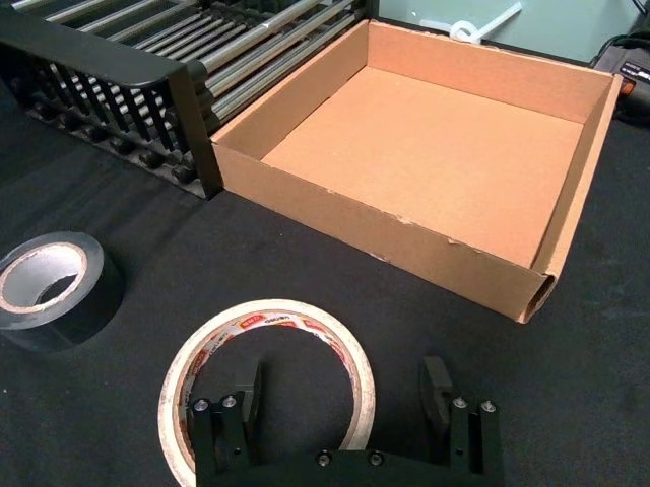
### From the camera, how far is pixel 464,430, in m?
About 0.144 m from the camera.

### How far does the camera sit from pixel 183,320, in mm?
Approximately 206 mm.

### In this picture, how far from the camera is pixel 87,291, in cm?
I'd estimate 19.1 cm.

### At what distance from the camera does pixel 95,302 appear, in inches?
I'd estimate 7.7 in.

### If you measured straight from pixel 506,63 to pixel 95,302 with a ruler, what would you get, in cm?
Just about 32.1 cm.

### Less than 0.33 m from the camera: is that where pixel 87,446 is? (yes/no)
yes

